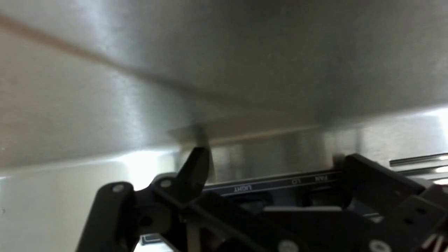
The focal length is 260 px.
Q: How far from the fan switch at (325,198) is the light switch at (252,200)? Give it in millimeters. Leave out the unit.
A: 41
Q: How far from the point at (75,136) is the point at (277,181)? Give it in millimeters. Leave out the unit.
A: 114
Q: How far from the point at (167,111) is the point at (357,217)? Give it in millimeters. Leave out the unit.
A: 89
Q: How far from the point at (71,79) is the point at (9,134)? Give it in millimeters. Leave out the unit.
A: 63
